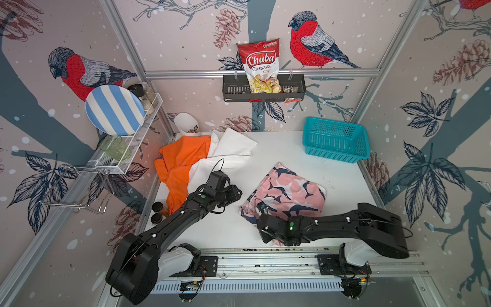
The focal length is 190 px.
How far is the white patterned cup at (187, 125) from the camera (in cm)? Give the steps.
Real size ~ 12.1 cm
Edge pixels: (180, 132), (194, 118)
Size in pixels = sqrt((194 - 180)**2 + (132 - 118)**2) = 20 px
Depth = focal length * real size / size in pixels = 190 * 12.1 / 20 = 115.0 cm
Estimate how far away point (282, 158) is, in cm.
109.5
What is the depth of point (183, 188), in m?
0.953
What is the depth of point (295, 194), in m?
0.933
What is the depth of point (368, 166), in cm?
109.0
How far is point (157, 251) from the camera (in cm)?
41.7
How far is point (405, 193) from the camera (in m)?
0.835
